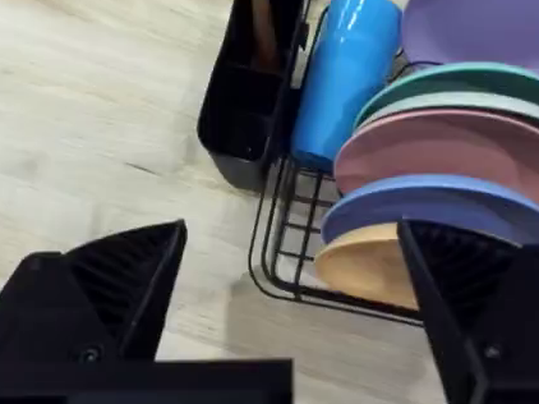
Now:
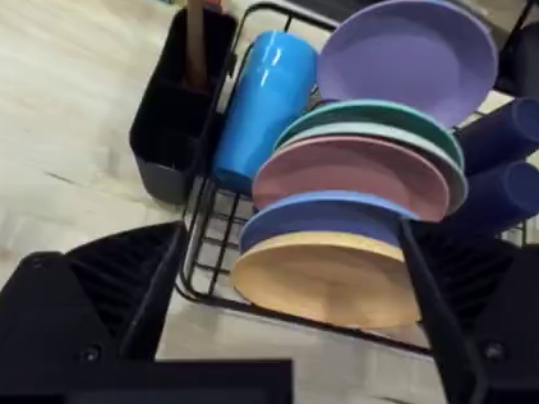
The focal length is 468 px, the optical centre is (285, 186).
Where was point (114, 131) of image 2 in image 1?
[189, 116]
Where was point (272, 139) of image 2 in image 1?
[353, 115]
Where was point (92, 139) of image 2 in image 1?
[169, 127]
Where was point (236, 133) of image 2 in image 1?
[313, 111]
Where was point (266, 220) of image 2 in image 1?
[348, 208]
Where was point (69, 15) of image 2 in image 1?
[139, 0]
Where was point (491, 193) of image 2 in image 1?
out of view
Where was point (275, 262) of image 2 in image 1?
[364, 254]
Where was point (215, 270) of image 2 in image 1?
[300, 257]
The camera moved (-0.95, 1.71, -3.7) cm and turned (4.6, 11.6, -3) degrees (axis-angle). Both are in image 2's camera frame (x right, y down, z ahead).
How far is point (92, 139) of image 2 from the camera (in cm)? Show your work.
Same point in image 1: (169, 127)
Lens distortion: small
Without the rotation = (169, 127) rotated by (-4.6, -11.6, 3) degrees = (66, 153)
Parallax in x = 66 - 92 = -26 px
Pixels from centre = 66 - 285 = -219 px
Depth = (focal length * move right - pixels from centre * move ahead) / parallax = (468 * (-0.95) - (-219) * (-3.7)) / (-26) = (-444.6 - 810.3) / (-26) = -1254.9 / (-26) = 48.3 cm
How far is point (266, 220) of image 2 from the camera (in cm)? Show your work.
Same point in image 1: (348, 208)
Lens distortion: small
Without the rotation = (348, 208) rotated by (-4.6, -11.6, 3) degrees = (251, 247)
Parallax in y = 247 - 220 = 27 px
Pixels from centre = 247 - 186 = 61 px
Depth = (focal length * move down - pixels from centre * move ahead) / parallax = (468 * 1.71 - 61 * (-3.7)) / 27 = (800.28 - (-225.7)) / 27 = 1025.98 / 27 = 38.0 cm
